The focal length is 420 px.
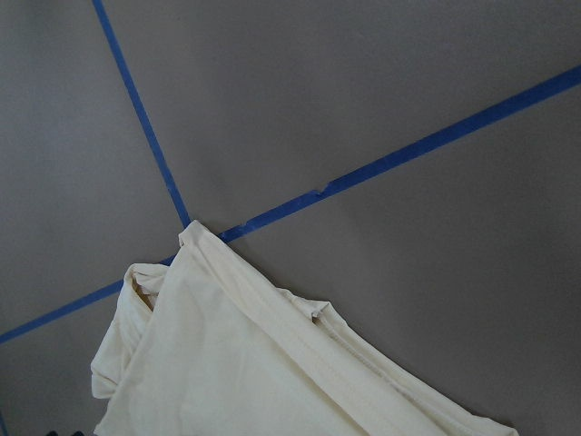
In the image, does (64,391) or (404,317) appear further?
(64,391)

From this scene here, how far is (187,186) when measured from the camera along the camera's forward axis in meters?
0.37

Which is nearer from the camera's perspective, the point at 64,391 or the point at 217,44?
the point at 217,44

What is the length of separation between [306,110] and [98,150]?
8.75 inches

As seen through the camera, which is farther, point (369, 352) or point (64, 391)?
point (64, 391)

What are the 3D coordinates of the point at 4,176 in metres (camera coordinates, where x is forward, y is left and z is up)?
(0.475, 0.327, 0.046)

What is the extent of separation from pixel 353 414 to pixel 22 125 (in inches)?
17.37

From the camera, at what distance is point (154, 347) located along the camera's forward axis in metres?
0.40

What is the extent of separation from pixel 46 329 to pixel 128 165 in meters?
0.23

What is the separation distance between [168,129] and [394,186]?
20.5 cm

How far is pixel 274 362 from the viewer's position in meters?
0.35

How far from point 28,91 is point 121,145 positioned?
0.466 ft

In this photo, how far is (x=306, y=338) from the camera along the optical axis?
331 millimetres

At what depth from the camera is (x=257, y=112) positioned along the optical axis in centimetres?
33.1

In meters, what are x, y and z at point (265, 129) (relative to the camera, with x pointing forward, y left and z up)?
(0.330, 0.020, 0.069)

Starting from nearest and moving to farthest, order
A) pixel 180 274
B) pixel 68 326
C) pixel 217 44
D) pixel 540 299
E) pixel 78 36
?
pixel 540 299 → pixel 217 44 → pixel 180 274 → pixel 78 36 → pixel 68 326

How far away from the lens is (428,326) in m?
0.29

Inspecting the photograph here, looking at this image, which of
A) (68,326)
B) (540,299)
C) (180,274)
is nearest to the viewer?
(540,299)

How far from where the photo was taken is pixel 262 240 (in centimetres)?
34.1

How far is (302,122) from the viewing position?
31.6 centimetres

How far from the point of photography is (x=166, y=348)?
395 millimetres

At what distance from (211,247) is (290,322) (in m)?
0.09

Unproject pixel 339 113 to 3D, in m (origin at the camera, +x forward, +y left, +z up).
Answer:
(0.303, -0.035, 0.075)
